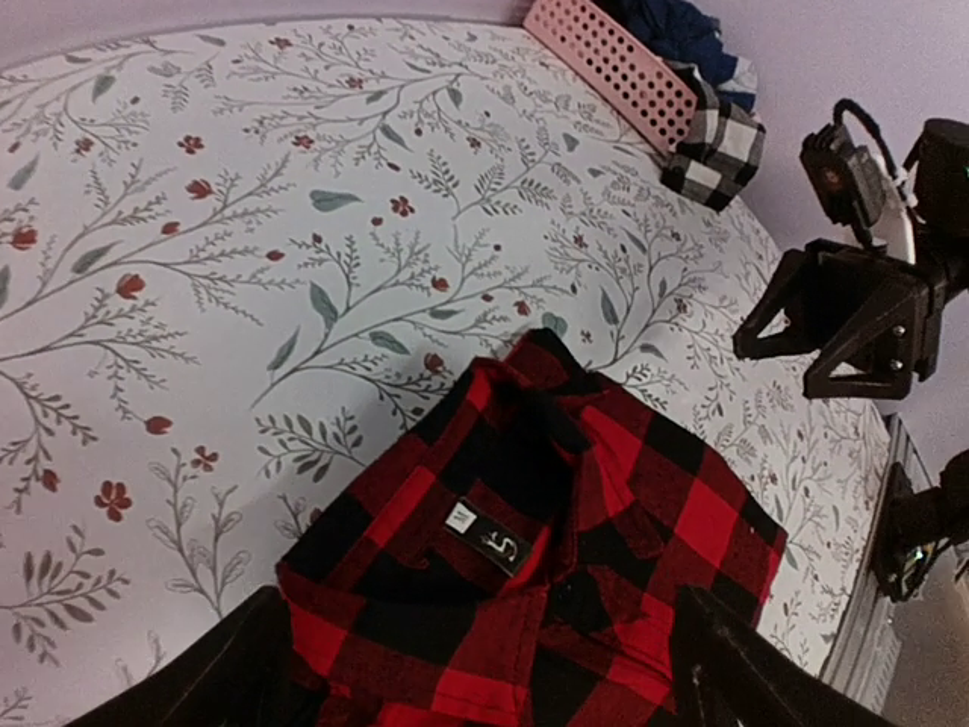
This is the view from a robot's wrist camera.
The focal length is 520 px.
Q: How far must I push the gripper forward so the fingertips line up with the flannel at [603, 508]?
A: 4.4 in.
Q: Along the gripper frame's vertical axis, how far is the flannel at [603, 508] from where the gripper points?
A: 2.9 in down.
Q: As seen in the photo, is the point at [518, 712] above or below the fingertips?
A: Below.
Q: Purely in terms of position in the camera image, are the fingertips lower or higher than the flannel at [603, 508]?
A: Lower.
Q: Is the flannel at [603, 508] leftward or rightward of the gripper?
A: Right.
